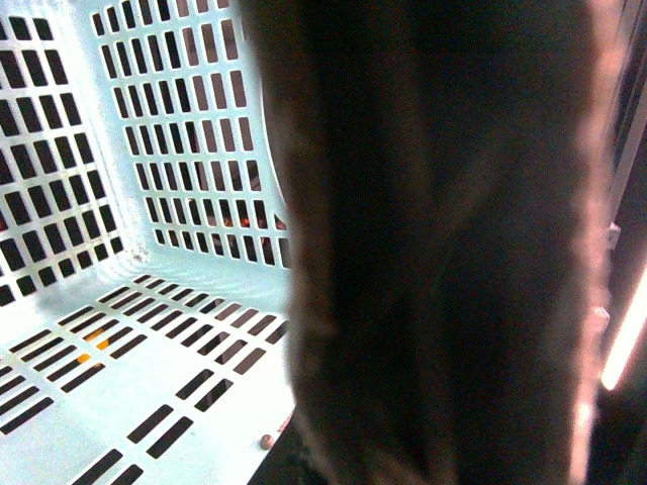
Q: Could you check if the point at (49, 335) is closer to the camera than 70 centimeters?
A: Yes.
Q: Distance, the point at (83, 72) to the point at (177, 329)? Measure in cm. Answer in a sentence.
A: The point at (83, 72) and the point at (177, 329) sit about 19.9 centimeters from each other.
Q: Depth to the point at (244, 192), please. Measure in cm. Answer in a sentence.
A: From the viewpoint of this photo, the point at (244, 192) is 29.1 centimeters away.
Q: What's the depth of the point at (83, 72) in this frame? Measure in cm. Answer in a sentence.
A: In this image, the depth of the point at (83, 72) is roughly 29.0 centimeters.
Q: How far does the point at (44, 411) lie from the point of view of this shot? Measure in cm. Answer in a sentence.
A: The image puts the point at (44, 411) at a depth of 22.3 centimeters.
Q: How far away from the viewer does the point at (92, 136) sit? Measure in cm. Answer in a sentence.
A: Seen from the camera, the point at (92, 136) lies at a depth of 30.6 centimeters.
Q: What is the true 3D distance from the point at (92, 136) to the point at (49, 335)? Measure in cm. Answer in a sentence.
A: The distance of the point at (92, 136) from the point at (49, 335) is about 15.0 centimeters.
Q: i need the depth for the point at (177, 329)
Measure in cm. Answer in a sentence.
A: As far as I can tell, the point at (177, 329) is 27.1 centimeters from the camera.
